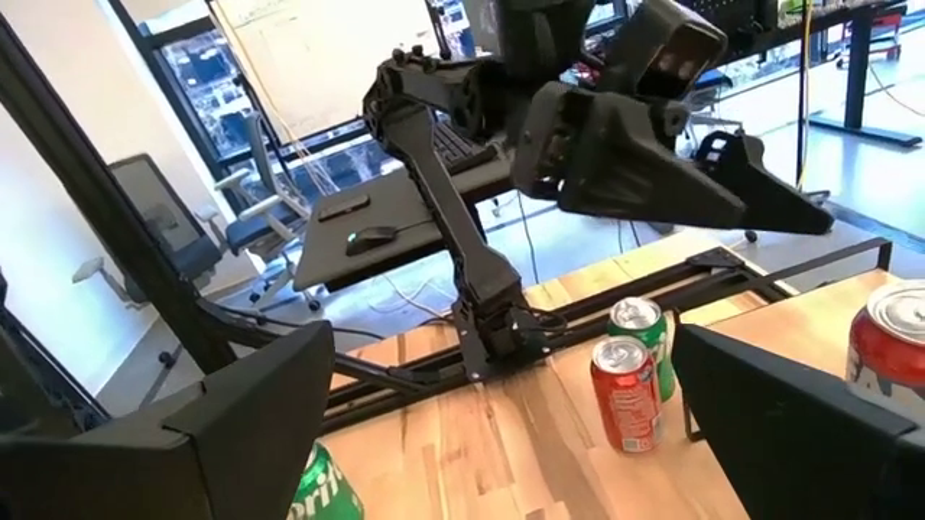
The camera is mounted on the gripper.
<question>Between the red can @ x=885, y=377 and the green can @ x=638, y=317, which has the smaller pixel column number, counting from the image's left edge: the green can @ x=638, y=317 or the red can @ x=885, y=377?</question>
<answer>the green can</answer>
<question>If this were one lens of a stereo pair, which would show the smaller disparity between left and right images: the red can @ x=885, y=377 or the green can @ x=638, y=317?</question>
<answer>the green can</answer>
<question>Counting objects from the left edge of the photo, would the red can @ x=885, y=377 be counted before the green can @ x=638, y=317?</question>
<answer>no</answer>
